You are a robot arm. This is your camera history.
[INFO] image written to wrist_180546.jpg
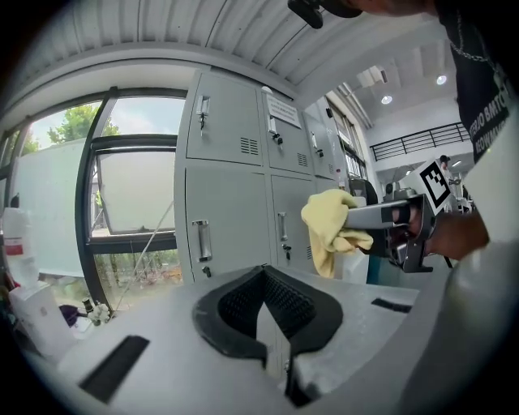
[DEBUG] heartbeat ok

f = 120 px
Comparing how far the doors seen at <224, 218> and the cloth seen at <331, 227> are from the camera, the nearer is the cloth.
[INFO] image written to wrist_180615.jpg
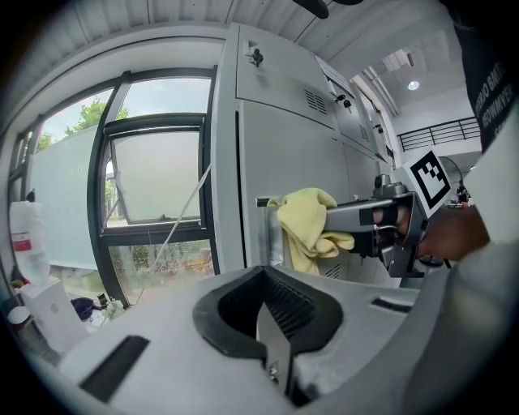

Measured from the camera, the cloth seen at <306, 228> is 14 cm away.
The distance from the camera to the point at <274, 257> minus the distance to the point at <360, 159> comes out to -15 cm.
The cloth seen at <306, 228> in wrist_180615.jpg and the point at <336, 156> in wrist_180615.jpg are 23 cm apart.
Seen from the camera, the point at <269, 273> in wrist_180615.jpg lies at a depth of 10 cm.
